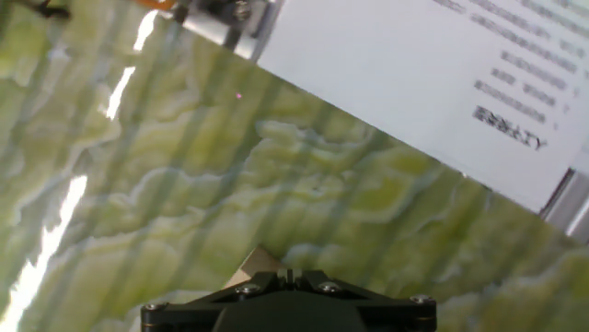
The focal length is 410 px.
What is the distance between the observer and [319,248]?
300 mm

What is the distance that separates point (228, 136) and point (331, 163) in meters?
0.08

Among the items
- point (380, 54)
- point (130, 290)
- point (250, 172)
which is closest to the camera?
point (380, 54)

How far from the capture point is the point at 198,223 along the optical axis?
308 mm

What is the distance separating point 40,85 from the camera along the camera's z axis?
307mm

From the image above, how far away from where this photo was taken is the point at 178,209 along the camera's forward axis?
0.31 m

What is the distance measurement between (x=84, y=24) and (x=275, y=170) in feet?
0.56

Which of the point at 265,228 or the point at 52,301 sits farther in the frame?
the point at 52,301

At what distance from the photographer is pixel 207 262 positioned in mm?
312

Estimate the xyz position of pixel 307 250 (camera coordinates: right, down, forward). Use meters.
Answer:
(0.007, 0.064, 0.301)

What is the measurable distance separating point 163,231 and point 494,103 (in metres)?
0.25

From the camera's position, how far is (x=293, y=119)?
28.9 centimetres

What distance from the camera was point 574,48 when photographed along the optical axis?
0.26 meters

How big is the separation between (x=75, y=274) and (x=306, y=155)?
0.20 meters

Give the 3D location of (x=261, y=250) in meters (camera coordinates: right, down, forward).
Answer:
(-0.026, 0.065, 0.305)

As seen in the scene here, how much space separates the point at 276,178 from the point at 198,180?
5.8 centimetres

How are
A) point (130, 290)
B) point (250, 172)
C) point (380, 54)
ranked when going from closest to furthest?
point (380, 54), point (250, 172), point (130, 290)

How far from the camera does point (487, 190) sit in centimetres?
28.0

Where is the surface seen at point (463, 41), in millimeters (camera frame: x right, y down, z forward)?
(106, -78, 268)

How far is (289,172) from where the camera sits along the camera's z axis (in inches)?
11.60

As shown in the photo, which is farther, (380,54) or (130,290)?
(130,290)
